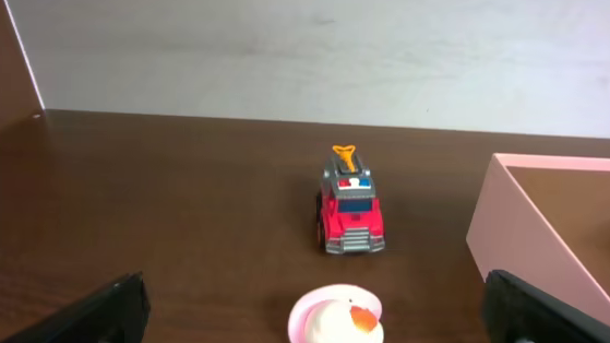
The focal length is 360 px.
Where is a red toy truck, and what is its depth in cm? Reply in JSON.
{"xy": [349, 214], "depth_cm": 33.6}
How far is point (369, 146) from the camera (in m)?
0.549
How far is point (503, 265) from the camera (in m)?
0.291
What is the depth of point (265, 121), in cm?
62.8
